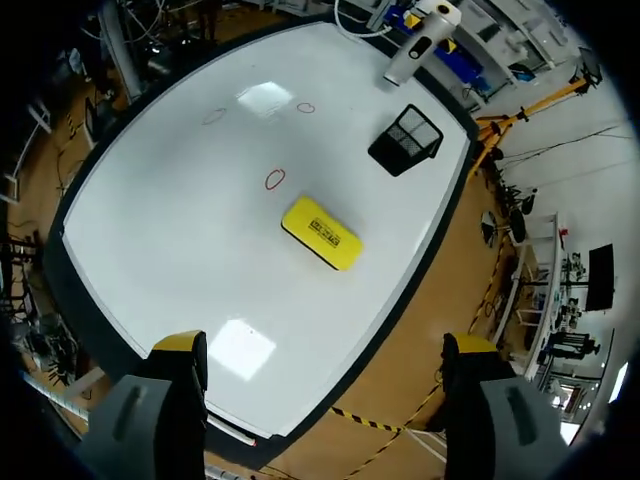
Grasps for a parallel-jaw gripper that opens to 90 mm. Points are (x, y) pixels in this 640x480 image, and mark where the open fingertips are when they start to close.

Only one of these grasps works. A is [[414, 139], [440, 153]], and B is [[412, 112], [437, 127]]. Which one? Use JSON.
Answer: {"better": "A", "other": "misses"}

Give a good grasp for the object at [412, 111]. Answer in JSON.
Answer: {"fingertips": [[386, 123], [425, 165]]}

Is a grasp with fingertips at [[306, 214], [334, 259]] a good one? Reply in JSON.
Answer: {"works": false, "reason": "too_narrow"}

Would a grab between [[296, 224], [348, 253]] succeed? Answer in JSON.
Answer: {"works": false, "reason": "too_narrow"}

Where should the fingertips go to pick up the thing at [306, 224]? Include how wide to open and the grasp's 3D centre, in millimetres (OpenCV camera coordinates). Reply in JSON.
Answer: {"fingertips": [[304, 257], [335, 216]], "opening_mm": 74, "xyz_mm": [-7, -11, 294]}

